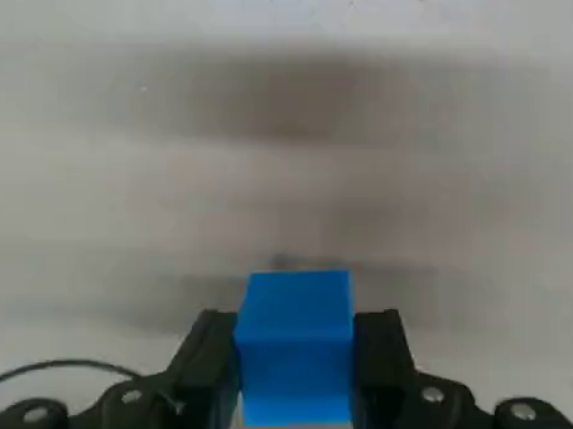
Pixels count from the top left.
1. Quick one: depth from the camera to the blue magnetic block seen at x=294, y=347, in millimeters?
123
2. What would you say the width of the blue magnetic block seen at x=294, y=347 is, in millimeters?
29
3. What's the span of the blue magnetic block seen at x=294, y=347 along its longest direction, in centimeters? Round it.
4
